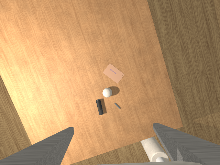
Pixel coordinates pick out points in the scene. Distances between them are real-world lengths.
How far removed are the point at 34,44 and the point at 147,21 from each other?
0.514m

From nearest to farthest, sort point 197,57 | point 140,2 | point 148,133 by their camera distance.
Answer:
point 140,2 < point 148,133 < point 197,57

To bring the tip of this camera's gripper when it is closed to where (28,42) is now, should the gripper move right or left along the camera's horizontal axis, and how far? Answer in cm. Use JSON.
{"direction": "left", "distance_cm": 36.3}

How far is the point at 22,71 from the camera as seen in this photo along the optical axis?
425 millimetres

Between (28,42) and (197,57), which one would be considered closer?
(28,42)

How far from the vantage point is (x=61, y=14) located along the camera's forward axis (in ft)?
1.335

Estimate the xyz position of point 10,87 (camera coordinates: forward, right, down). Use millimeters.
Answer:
(430, -458, 23)

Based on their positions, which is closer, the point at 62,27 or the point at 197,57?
the point at 62,27

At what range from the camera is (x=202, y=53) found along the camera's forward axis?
3.726 feet

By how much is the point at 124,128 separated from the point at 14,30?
0.668m

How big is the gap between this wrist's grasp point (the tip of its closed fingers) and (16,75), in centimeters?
53.7

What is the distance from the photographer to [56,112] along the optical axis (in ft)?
1.459

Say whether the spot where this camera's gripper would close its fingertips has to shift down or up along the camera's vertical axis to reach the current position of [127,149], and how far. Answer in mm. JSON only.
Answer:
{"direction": "down", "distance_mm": 820}

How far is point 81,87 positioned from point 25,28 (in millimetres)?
354

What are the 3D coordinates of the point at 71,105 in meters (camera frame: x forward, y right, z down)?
(0.443, -0.181, 0.110)

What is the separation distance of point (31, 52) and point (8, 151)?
62.89 inches

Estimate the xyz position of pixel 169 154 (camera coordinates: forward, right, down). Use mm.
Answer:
(86, 54, 66)

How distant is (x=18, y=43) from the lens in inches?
16.31

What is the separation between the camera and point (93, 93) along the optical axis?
0.440m

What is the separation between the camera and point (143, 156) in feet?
4.071

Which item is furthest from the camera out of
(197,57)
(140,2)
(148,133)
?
(197,57)

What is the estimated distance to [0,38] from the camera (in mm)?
411

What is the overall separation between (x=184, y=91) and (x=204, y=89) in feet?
0.819

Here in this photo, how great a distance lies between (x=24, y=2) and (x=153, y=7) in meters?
1.222

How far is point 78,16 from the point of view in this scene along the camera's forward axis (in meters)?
0.409

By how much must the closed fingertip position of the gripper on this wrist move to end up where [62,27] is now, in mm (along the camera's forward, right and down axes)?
(294, -211, -301)
